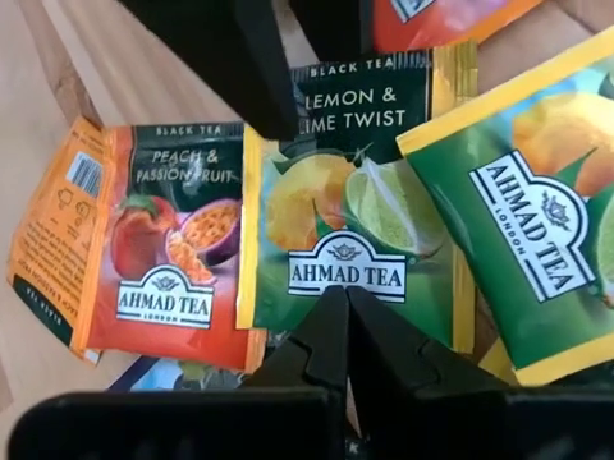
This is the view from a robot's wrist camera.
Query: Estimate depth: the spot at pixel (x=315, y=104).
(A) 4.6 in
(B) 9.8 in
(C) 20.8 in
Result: (A)
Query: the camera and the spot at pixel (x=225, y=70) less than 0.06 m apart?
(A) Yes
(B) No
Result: (B)
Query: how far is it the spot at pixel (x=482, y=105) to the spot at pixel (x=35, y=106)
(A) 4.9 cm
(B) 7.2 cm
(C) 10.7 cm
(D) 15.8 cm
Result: (D)
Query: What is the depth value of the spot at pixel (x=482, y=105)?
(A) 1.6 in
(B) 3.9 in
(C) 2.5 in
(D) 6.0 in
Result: (B)
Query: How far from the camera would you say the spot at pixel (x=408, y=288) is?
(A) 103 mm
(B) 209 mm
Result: (A)
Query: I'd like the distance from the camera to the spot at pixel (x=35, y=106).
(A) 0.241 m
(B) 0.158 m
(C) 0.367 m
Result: (B)
